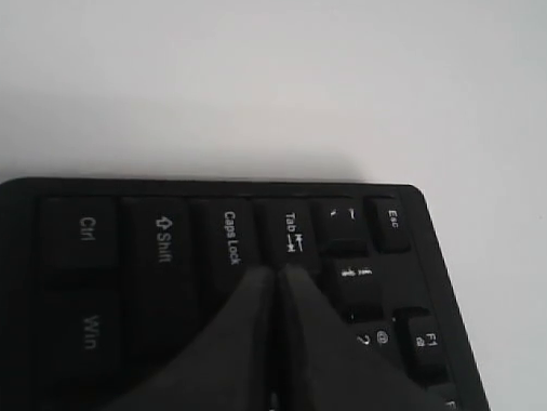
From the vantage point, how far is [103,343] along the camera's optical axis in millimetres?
123

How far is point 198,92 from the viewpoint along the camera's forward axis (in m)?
0.183

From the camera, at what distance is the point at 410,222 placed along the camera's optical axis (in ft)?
0.585

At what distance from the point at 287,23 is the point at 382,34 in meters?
0.050

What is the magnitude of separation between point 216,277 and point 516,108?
193 millimetres

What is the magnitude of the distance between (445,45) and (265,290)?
19.9 cm

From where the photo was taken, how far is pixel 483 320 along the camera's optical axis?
0.661 ft

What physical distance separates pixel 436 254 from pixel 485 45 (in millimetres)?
146

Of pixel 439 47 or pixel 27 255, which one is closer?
pixel 27 255

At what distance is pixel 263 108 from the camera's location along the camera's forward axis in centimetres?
19.2

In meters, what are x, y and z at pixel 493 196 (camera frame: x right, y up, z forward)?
(0.094, 0.004, 0.231)

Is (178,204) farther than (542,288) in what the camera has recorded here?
No

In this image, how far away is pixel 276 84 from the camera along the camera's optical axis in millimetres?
200

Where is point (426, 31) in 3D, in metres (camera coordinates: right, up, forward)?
(0.073, 0.083, 0.254)

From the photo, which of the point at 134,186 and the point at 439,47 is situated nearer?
the point at 134,186

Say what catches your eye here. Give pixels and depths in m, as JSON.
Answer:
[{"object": "keyboard", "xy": [85, 228], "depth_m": 0.131}]

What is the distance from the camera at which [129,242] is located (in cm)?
13.4

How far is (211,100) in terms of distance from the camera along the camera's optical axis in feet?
0.603
